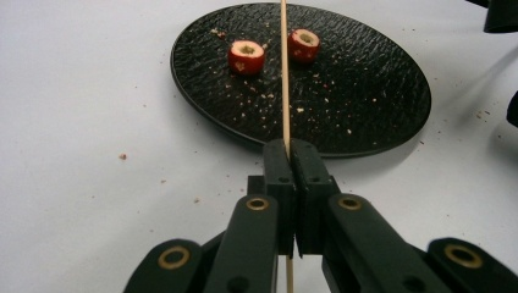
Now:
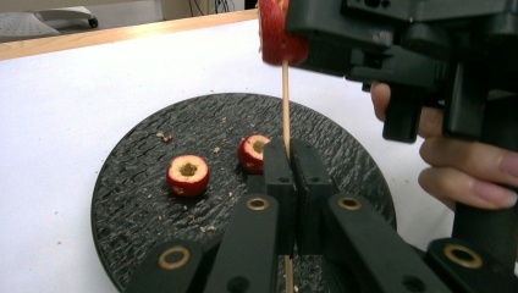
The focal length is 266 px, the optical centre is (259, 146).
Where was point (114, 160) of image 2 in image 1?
[181, 44]
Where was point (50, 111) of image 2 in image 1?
[108, 20]
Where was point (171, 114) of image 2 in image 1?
[221, 16]
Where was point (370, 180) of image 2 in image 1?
[405, 68]
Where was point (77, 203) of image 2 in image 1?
[151, 81]
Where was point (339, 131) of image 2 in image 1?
[373, 33]
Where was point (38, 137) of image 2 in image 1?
[104, 37]
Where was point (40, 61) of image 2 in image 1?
out of view
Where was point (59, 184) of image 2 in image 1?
[132, 69]
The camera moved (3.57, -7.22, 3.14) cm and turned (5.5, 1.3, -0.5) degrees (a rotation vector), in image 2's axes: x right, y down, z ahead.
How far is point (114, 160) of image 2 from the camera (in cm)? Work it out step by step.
Same point in image 1: (181, 44)
Lens distortion: small
Without the rotation = (181, 44) rotated by (-5.5, -1.3, 0.5) degrees = (178, 71)
Disparity in y = 71 - 160 = -89 px
Pixels from centre = 71 - 146 = -75 px
Depth = (focal length * move down - pixels from centre * move ahead) / disparity = (266 * (-7.22) - (-75) * 3.14) / (-89) = (-1920.52 - (-235.5)) / (-89) = -1685.02 / (-89) = 18.9 cm
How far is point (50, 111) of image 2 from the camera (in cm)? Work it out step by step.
Same point in image 1: (108, 20)
Lens distortion: small
Without the rotation = (108, 20) rotated by (-5.5, -1.3, 0.5) degrees = (107, 47)
Disparity in y = 47 - 111 = -64 px
Pixels from centre = 47 - 146 = -99 px
Depth = (focal length * move down - pixels from centre * move ahead) / disparity = (266 * (-7.22) - (-99) * 3.14) / (-64) = (-1920.52 - (-310.86)) / (-64) = -1609.66 / (-64) = 25.2 cm
